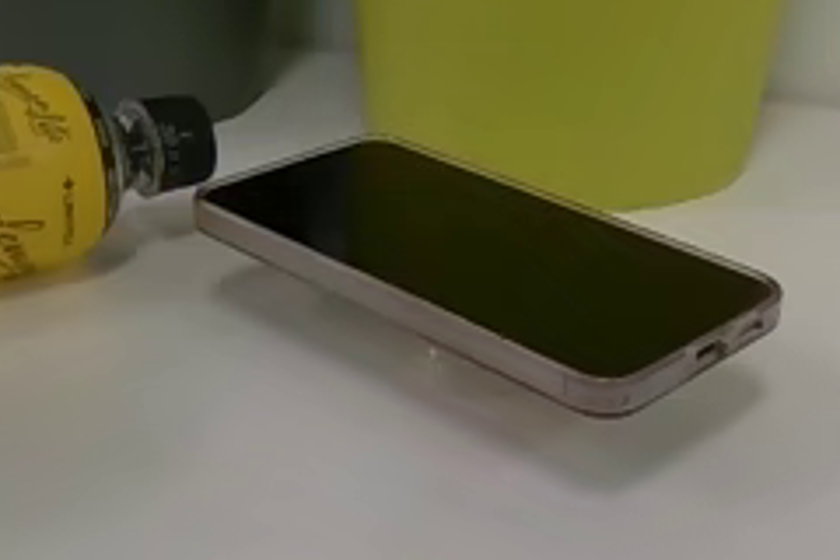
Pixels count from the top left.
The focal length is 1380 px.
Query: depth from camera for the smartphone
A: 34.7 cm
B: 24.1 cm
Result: A
